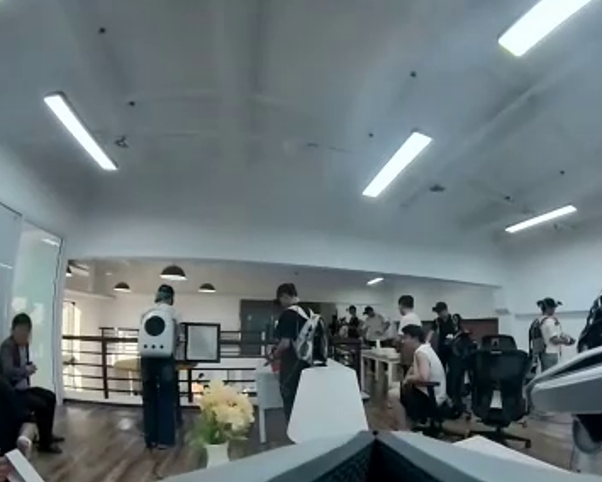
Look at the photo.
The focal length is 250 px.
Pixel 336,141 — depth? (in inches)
~133 inches
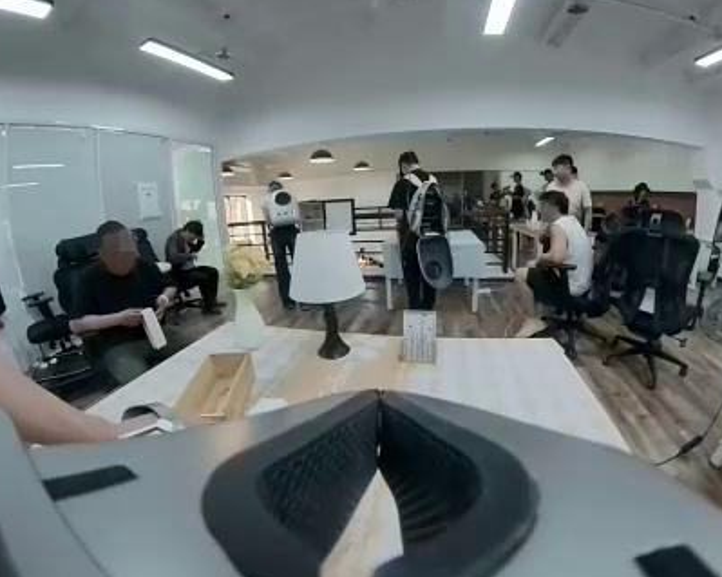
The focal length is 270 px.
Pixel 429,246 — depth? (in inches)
~80 inches
